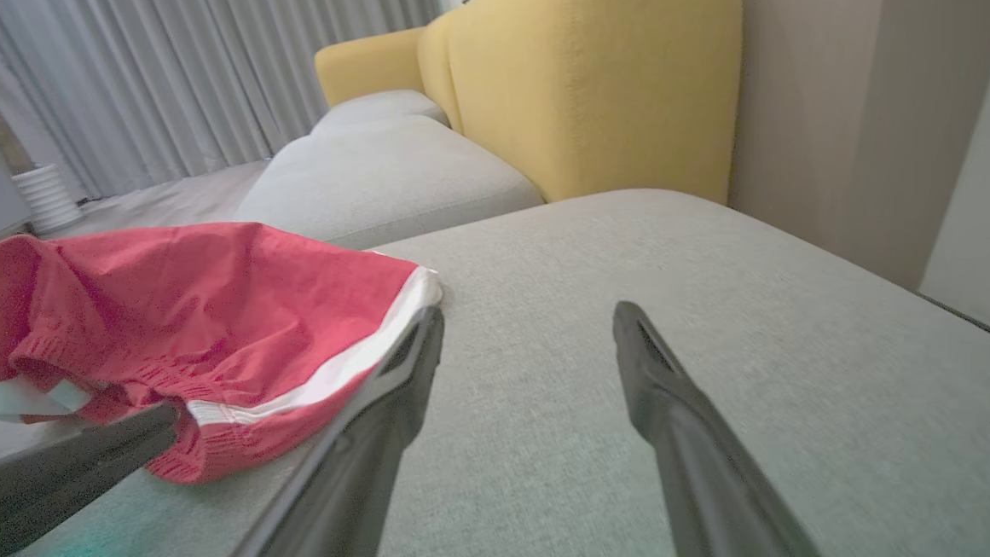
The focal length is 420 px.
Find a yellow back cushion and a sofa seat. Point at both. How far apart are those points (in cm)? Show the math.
Yellow back cushion: pixel (595, 55), depth ~ 58.3 cm
Sofa seat: pixel (375, 182), depth ~ 73.9 cm
Gap across the image ~ 38.7 cm
Depth gap = 73.9 - 58.3 = 15.6 cm
Straight-line distance = sqrt(gap across the image**2 + depth gap**2) = sqrt(38.7**2 + 15.6**2) = 41.7 cm
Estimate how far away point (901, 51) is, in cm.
50.1
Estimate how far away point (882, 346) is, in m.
0.25
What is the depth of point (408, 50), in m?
2.54
